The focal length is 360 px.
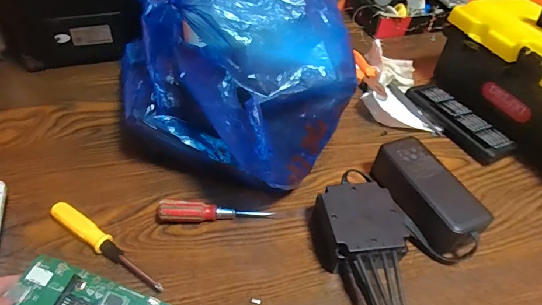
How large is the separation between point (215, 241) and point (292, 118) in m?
0.157

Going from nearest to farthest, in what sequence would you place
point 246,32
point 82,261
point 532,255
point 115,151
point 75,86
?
point 246,32
point 82,261
point 532,255
point 115,151
point 75,86

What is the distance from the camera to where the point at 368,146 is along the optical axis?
50.6 cm

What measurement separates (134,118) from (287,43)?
0.191 meters

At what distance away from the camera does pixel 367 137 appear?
516mm

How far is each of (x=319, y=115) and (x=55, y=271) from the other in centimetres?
29.9

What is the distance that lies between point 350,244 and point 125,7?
494 mm

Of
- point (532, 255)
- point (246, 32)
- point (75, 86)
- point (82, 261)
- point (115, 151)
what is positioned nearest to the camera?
point (246, 32)

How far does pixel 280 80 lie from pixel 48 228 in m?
0.294

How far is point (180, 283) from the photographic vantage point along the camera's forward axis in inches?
14.17

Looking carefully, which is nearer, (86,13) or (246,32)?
(246,32)

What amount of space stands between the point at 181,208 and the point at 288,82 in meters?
0.176

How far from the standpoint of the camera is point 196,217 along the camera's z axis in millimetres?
392

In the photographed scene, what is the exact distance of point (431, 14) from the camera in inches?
26.77

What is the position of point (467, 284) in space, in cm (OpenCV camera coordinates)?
(19.5, 13.2, 38.1)

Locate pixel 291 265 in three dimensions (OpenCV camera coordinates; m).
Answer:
(0.021, 0.116, 0.380)

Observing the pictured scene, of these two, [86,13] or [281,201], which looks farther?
[86,13]

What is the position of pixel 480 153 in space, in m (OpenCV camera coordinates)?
(0.270, 0.000, 0.490)

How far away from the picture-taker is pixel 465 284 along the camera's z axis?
38.1cm

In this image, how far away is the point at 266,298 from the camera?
0.354m

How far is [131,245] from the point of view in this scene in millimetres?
378

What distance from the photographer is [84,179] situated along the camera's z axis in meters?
0.444

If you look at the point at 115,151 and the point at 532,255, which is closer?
the point at 532,255
